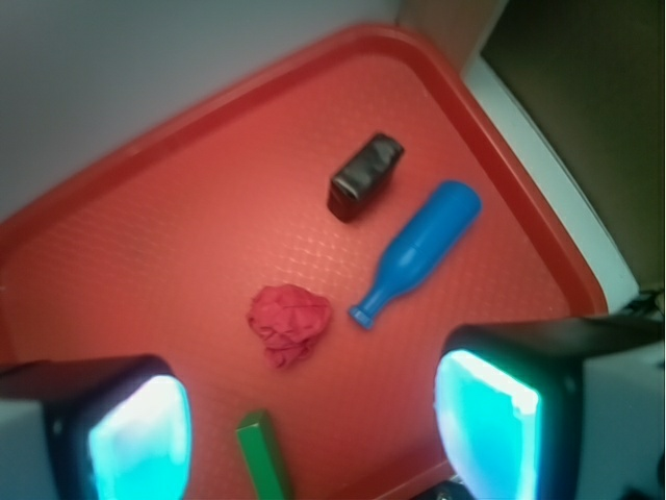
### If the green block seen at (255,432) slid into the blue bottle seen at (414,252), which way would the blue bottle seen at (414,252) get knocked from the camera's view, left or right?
right

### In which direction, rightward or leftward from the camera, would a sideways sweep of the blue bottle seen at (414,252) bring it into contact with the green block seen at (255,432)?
leftward

